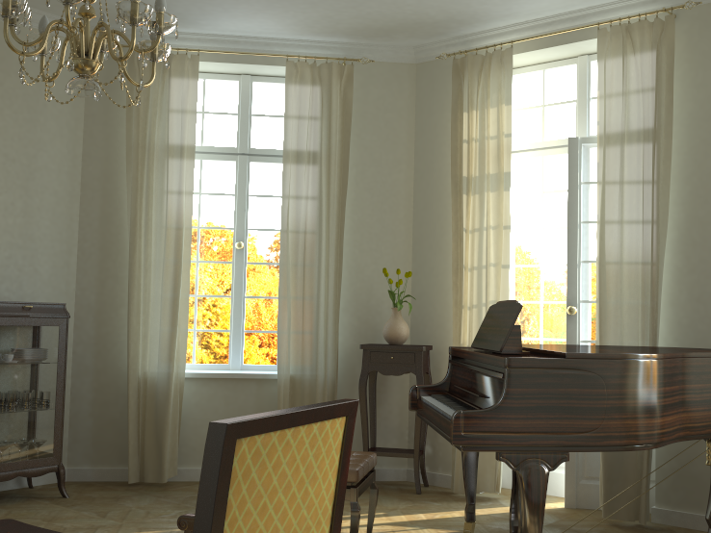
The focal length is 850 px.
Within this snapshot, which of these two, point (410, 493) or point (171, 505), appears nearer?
point (171, 505)

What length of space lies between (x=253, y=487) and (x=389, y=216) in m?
5.23

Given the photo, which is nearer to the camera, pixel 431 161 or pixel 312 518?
pixel 312 518

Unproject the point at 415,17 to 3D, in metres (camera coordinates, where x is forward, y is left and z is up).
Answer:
(6.43, -0.46, 1.88)

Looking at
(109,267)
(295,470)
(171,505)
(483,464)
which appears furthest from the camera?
(109,267)

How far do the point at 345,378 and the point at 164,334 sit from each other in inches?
58.4

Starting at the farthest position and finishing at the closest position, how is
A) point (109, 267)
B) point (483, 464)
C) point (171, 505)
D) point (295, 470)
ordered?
point (109, 267) → point (483, 464) → point (171, 505) → point (295, 470)

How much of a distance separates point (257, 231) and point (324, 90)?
1.33m

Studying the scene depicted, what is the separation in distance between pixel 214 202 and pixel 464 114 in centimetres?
227

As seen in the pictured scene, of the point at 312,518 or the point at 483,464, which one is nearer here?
the point at 312,518

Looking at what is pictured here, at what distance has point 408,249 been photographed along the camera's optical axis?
7.12 m

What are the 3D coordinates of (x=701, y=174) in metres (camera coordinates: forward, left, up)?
(5.57, -2.31, 0.61)

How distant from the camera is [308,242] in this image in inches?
271

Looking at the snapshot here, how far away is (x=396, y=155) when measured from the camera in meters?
7.16

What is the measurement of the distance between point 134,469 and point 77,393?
0.77 m

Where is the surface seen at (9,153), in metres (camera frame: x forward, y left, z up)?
(6.53, 2.58, 0.85)

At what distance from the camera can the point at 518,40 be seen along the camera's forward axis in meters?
6.35

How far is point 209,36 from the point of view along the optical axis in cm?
701

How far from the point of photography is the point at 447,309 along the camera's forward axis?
6849 millimetres

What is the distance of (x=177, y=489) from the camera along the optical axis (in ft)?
21.5

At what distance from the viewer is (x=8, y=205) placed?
652cm

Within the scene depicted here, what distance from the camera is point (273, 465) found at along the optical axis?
2.08 metres

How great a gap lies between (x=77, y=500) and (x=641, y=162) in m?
4.56
